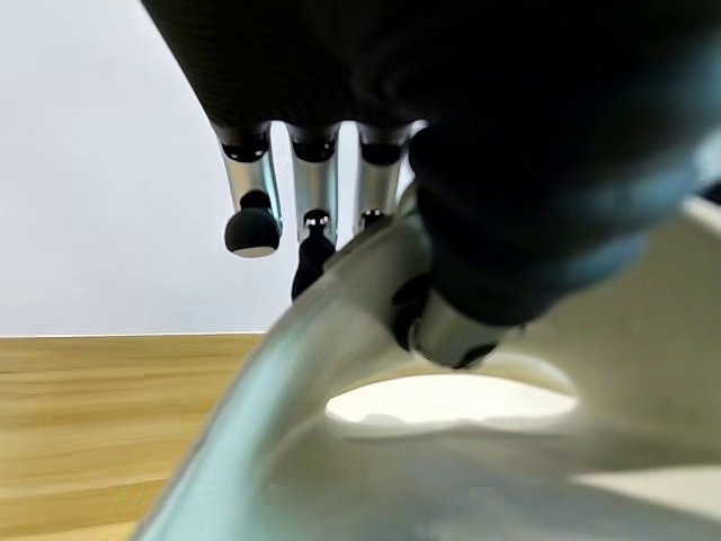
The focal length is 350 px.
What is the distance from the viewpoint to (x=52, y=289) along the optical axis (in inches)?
6.61

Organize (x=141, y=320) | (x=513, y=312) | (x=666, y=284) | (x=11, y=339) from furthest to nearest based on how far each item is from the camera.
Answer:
(x=141, y=320), (x=11, y=339), (x=666, y=284), (x=513, y=312)

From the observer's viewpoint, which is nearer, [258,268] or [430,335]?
[430,335]

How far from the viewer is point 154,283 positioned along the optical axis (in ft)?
0.602

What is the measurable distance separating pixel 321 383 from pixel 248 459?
2.4 centimetres

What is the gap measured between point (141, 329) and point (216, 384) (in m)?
0.058

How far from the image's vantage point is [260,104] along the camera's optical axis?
63 millimetres

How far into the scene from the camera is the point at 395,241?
2.90 inches

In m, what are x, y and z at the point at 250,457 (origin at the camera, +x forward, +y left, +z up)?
(0.082, 0.027, -0.038)

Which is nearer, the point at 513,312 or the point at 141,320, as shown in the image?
the point at 513,312

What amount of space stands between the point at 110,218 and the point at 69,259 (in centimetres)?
2.9

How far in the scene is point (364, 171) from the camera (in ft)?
0.324

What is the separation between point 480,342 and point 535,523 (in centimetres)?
6.3

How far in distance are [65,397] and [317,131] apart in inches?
5.30

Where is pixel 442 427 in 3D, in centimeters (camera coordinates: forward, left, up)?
(12.0, -2.5, -4.6)

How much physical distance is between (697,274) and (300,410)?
11.3 centimetres

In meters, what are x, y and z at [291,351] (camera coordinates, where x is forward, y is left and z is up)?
(0.080, 0.018, -0.013)

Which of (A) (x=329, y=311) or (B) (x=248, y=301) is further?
(B) (x=248, y=301)

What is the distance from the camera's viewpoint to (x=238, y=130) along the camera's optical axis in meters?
0.078

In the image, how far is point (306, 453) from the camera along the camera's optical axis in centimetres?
9.4

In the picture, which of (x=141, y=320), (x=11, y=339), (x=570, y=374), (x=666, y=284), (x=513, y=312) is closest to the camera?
(x=513, y=312)

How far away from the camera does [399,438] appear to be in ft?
0.366

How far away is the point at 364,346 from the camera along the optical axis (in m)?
0.091
